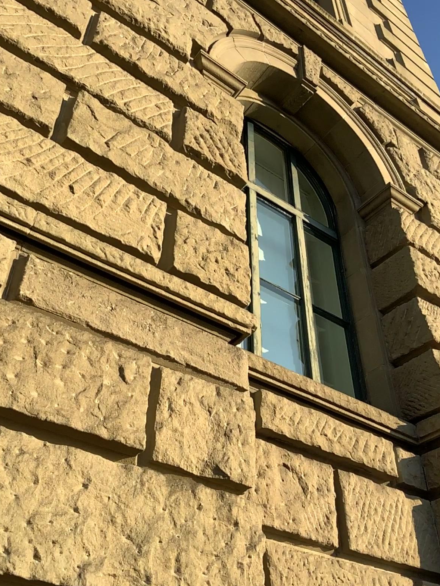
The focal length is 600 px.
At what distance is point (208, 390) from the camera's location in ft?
8.81

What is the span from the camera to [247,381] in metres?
3.21

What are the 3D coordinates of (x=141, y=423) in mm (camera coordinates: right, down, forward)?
(-307, 511, 2331)

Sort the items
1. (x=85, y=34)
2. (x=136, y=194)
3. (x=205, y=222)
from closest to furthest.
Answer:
(x=136, y=194)
(x=205, y=222)
(x=85, y=34)

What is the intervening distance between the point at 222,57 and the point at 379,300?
2351 millimetres

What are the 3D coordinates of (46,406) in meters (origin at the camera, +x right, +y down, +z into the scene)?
(-0.61, 0.40, 2.10)

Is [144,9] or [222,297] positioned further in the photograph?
[144,9]

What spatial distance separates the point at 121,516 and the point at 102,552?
0.47 ft

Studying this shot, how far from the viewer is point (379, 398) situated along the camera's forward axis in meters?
4.43

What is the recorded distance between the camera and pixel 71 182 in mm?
2844

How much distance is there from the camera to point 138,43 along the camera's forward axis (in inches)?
157

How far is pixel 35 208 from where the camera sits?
263 cm

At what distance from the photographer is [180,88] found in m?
4.01

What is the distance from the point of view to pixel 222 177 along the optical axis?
12.2 feet

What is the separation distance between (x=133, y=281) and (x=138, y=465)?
0.89m

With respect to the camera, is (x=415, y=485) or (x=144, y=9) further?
(x=144, y=9)

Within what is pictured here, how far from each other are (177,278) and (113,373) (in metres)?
0.75

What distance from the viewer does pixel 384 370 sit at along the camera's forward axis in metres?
4.46

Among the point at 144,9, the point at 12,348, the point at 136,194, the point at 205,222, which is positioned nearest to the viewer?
the point at 12,348

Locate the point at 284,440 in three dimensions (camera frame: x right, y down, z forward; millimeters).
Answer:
(348, 799, 3225)

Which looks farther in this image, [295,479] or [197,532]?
[295,479]

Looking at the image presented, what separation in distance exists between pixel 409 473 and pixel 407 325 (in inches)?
47.1

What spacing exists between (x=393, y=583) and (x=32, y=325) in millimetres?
2332
